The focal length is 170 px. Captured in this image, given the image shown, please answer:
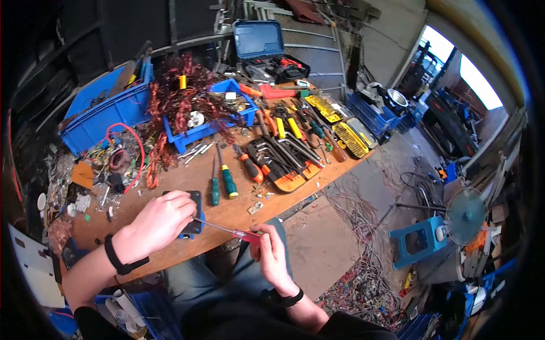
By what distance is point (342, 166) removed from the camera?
613 millimetres

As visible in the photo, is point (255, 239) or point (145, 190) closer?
point (255, 239)

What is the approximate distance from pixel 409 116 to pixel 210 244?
2.836 m

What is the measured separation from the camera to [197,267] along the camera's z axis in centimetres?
50.4

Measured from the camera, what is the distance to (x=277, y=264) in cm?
31.7

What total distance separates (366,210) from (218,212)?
1.336 metres

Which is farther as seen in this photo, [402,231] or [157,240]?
[402,231]

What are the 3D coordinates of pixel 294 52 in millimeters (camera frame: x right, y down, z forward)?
(289, -1268, 1579)

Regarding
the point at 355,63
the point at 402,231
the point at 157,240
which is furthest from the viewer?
the point at 355,63

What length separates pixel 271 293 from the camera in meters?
0.338

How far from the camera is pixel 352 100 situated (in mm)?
1882

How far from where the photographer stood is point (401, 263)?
972mm

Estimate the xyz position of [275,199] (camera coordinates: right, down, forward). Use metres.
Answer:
(0.022, 0.093, 0.510)

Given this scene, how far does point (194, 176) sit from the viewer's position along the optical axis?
50.7cm

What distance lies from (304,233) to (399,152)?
188.2 centimetres

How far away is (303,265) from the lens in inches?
40.44

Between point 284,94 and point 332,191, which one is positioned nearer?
point 284,94

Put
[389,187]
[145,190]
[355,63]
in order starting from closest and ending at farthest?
1. [145,190]
2. [389,187]
3. [355,63]

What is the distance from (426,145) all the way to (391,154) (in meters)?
1.369

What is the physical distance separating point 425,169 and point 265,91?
2.542 meters

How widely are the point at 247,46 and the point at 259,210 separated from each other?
0.936m

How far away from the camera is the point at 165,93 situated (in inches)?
18.83

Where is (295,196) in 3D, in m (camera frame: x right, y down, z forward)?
(0.085, 0.088, 0.528)
